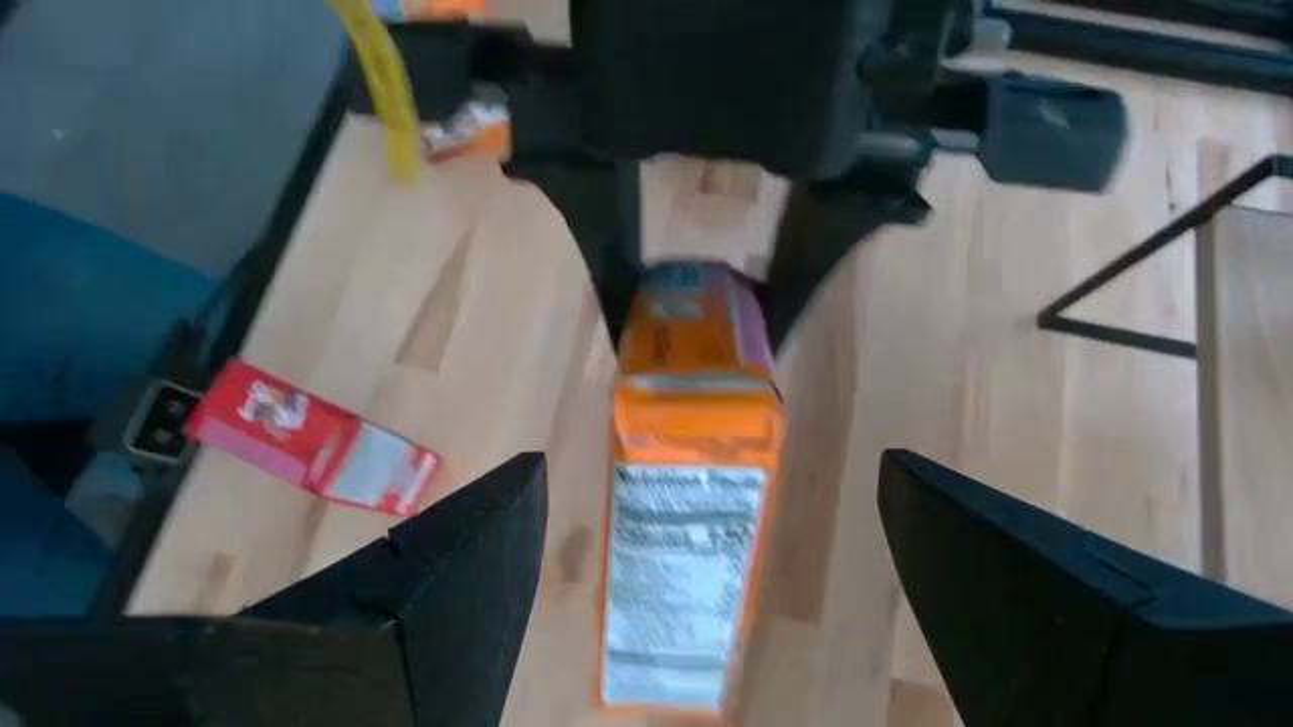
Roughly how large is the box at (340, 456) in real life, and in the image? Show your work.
Real size ≈ 12.9 cm
Edges: (207, 395), (421, 494)
Size in the image = √((421 − 207)² + (494 − 395)²) = 236 px
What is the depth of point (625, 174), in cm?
17.2
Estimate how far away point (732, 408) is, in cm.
14.3
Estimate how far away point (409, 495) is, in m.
0.385
